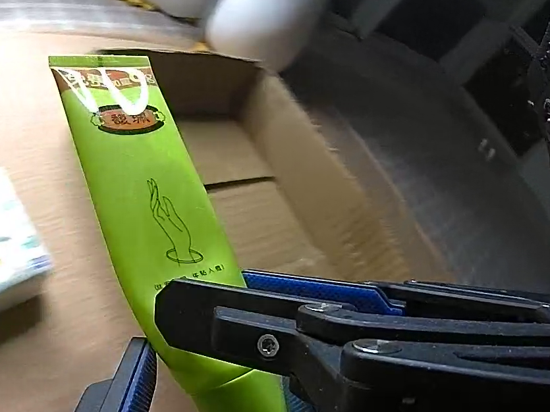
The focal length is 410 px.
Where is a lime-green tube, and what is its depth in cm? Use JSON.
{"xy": [159, 225], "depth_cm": 12.2}
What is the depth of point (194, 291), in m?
0.098
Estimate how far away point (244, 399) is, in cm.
10.8
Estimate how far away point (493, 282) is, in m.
0.514
